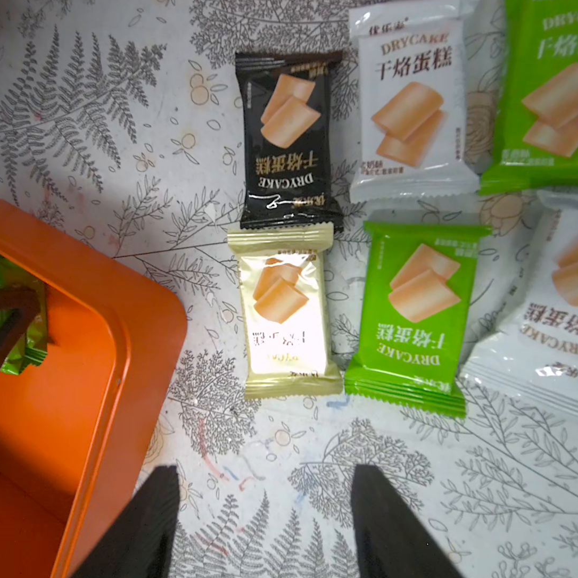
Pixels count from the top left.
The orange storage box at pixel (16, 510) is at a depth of twenty-five centimetres.
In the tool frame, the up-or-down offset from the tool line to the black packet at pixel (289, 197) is four centimetres up.
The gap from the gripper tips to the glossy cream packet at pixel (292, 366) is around nine centimetres.
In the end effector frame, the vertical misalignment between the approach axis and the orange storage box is sixteen centimetres down.
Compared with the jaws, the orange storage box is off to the left.
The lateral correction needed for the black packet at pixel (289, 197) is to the right.
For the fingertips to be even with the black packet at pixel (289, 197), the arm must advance eleven centimetres.
